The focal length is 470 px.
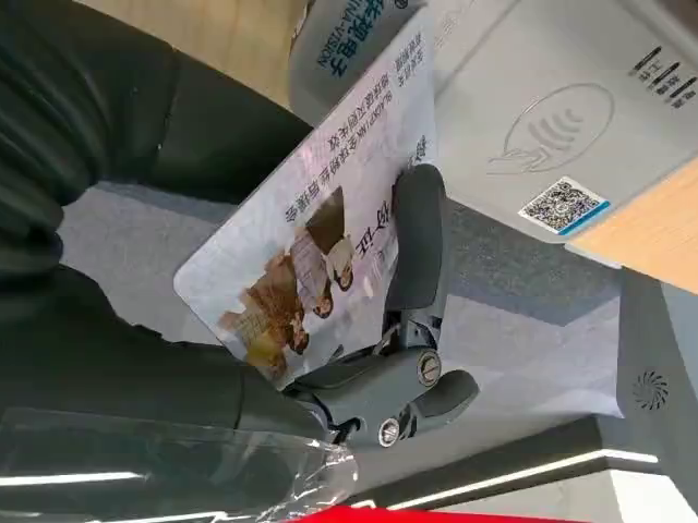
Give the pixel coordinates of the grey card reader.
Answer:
[594, 109]

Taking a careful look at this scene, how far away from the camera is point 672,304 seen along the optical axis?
1.07 metres

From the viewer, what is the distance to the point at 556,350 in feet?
6.51

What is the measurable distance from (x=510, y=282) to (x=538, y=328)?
383mm

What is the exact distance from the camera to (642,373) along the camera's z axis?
1059 millimetres

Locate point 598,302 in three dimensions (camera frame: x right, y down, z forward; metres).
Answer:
(0.921, 0.151, 1.663)

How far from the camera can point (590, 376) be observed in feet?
7.26

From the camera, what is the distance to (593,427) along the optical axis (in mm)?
2646

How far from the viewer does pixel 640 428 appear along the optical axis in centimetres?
102.4

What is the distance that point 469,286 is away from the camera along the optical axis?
1599 millimetres

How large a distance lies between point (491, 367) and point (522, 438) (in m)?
1.27

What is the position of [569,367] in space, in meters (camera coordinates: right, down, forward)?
(1.037, 0.500, 2.123)

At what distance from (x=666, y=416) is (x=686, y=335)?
20.4cm

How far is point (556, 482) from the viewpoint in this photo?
9.058 feet

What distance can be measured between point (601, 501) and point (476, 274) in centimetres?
186.3

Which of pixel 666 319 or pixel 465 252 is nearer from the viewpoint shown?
pixel 666 319
